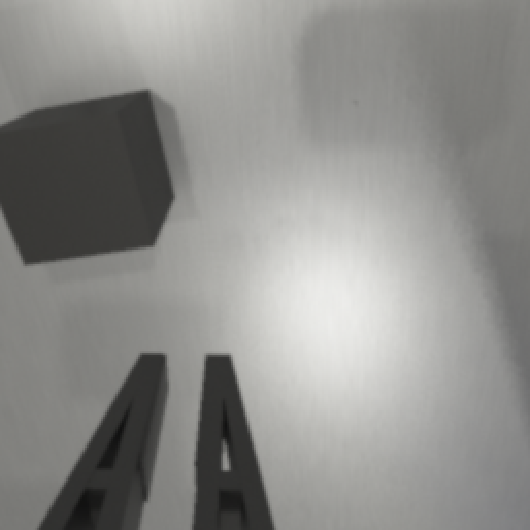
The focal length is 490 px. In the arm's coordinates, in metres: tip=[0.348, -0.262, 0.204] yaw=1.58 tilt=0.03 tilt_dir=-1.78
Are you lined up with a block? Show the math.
Block: pixel (81, 178)
Spot straight below the gripper: (224, 171)
Error right in the image ≈ -0.045 m
Error up in the image ≈ 0.013 m
Image right, in the arm's axes = (cos(yaw), sin(yaw)) = (cos(1.58), sin(1.58)) = (-0.009, 1.000)
Image up, in the arm's axes = (-sin(yaw), cos(yaw)) = (-1.000, -0.009)
Move = error right · image right + error up · image up = -0.045 · (-0.009, 1.000) + 0.013 · (-1.000, -0.009) = (-0.013, -0.045) m
Goal = tip + move = (0.348, -0.262) + (-0.013, -0.045) = (0.335, -0.307) m
Distance to move = √((-0.013)² + (-0.045)²) = 0.047 m
Lined up (within 0.02 m)? 0.047 ≥ 0.02, so no
